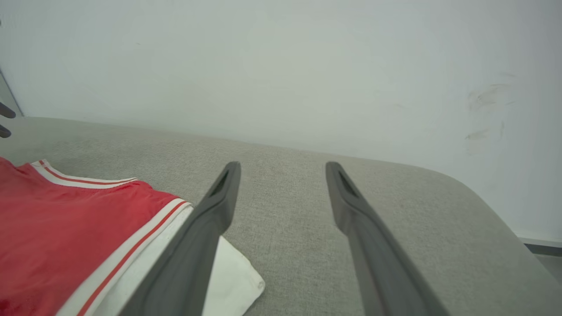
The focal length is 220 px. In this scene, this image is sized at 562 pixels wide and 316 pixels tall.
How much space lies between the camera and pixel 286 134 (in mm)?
582

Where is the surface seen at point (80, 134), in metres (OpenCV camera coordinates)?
(-0.388, -0.041, 0.395)

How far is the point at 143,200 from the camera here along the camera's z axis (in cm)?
23.4

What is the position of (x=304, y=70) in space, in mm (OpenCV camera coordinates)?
(54, -201, 499)

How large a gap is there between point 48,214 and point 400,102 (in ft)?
2.054

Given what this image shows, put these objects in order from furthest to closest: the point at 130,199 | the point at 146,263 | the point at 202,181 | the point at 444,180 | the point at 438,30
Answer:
1. the point at 438,30
2. the point at 444,180
3. the point at 202,181
4. the point at 130,199
5. the point at 146,263

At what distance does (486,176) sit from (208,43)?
2.601ft

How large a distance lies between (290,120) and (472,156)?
1.574 feet

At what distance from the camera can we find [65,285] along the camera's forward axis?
0.145 m

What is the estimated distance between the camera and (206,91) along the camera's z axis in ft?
1.828

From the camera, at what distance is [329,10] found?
0.437m

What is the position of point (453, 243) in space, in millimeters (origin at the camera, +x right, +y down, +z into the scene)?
(201, 102, 244)

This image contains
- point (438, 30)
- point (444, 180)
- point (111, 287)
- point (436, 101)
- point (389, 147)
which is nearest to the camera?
point (111, 287)

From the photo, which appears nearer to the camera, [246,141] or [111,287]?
[111,287]

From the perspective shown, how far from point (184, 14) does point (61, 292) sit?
0.545 meters

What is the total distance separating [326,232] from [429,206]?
0.170 meters

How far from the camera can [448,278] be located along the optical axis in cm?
20.4

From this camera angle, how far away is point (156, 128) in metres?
0.635

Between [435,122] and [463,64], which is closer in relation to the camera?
[463,64]

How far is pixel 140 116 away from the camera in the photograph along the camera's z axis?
626 millimetres

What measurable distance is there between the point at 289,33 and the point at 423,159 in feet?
1.518

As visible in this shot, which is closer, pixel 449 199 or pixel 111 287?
pixel 111 287

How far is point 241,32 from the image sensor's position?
1.573 ft
